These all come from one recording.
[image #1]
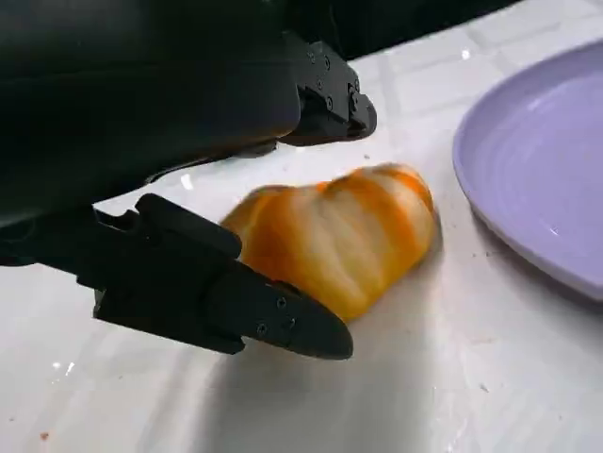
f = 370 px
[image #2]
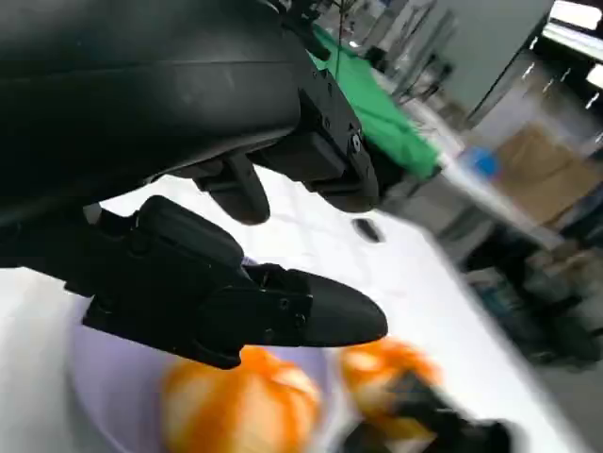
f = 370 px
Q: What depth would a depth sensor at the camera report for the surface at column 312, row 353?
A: 333 millimeters
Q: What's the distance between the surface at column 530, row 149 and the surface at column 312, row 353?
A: 1043 millimeters
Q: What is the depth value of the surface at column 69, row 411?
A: 218 millimeters
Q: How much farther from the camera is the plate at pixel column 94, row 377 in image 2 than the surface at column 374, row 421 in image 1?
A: 106 millimeters
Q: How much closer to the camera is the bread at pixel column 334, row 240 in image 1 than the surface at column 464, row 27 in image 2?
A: 1091 millimeters
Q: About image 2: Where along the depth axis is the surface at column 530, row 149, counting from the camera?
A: 1074 millimeters
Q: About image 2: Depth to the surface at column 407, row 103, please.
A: 1389 millimeters
